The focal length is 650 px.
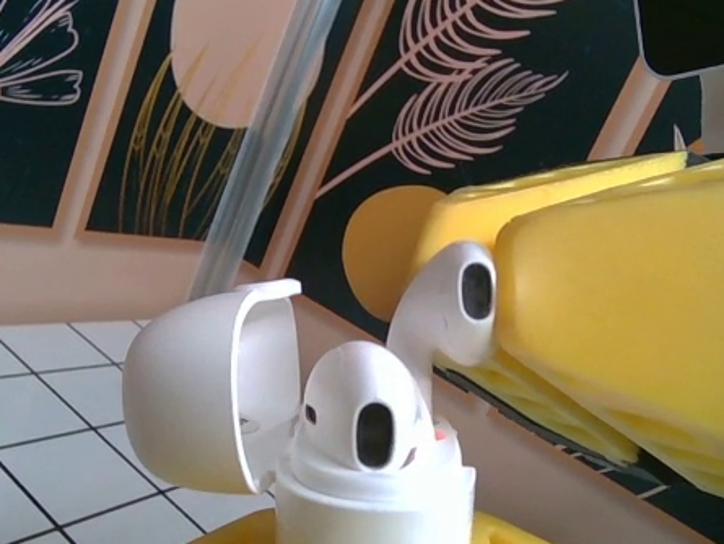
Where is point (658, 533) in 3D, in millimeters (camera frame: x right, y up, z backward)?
(316, -278, -673)

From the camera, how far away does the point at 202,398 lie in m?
0.07

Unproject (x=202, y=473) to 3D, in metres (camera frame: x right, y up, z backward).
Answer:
(-0.020, -0.025, -0.079)

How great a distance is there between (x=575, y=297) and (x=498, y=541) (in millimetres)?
32

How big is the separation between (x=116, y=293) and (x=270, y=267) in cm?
21.5

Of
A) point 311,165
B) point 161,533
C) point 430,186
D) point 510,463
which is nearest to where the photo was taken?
point 161,533

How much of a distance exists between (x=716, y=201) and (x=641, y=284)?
12mm

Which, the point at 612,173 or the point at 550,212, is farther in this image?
the point at 612,173

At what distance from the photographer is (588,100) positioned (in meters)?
0.73

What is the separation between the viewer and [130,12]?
68.0 cm

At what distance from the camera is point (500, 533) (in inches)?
3.14

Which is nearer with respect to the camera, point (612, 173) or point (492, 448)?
point (612, 173)

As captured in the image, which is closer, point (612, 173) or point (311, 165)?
point (612, 173)

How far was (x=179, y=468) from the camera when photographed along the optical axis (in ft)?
0.26

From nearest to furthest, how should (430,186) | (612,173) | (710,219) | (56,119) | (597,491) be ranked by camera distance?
(710,219) → (612,173) → (56,119) → (597,491) → (430,186)

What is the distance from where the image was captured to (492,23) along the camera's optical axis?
2.562 ft

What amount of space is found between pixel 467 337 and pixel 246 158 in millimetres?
869

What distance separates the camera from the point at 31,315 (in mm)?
730

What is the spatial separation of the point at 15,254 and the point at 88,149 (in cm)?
14.0

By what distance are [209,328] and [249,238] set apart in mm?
878

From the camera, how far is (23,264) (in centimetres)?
69.6

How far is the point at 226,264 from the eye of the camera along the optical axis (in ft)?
3.09

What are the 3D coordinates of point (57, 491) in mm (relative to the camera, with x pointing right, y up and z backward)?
(-238, -171, -482)
